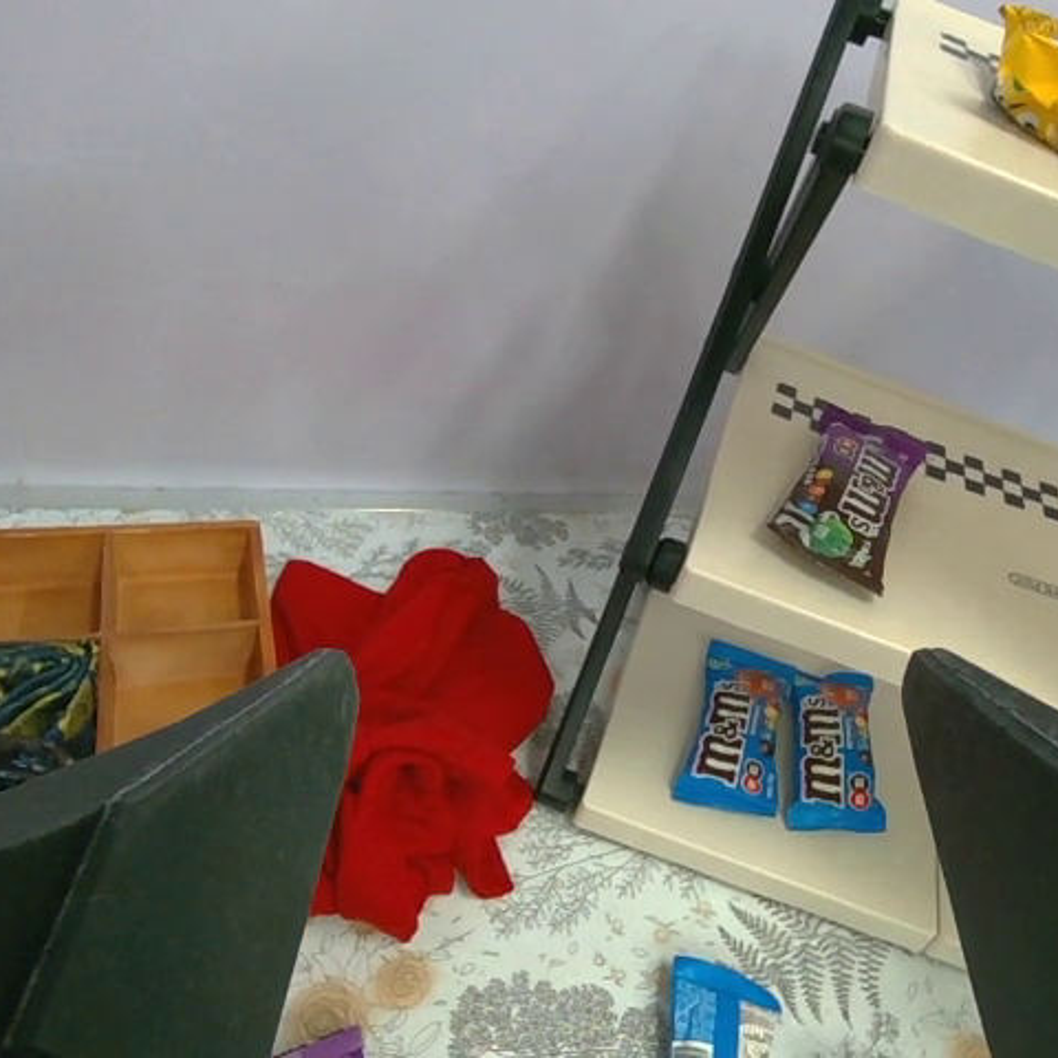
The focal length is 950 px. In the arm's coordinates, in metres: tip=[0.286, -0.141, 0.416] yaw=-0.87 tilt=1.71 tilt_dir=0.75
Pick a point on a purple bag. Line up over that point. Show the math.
Purple bag: at (834, 516)
Where the gripper would land: (463, 1056)
Gap right in the picture ~ 0.141 m
Gap up in the picture ~ 0.255 m
Picture right, in the arm's axes = (cos(yaw), sin(yaw)) = (cos(-0.87), sin(-0.87)) = (0.645, -0.764)
Picture up, in the arm's axes = (-sin(yaw), cos(yaw)) = (0.764, 0.645)
Move = gap right * picture right + gap up * picture up = 0.141 * (0.645, -0.764) + 0.255 * (0.764, 0.645) = (0.286, 0.057) m
Goal = tip + move = (0.286, -0.141) + (0.286, 0.057) = (0.572, -0.084) m
Distance to move = sqrt(0.286**2 + 0.057**2) = 0.292 m
Lined up before the move (within 0.02 m)? 0.292 >= 0.02, so no
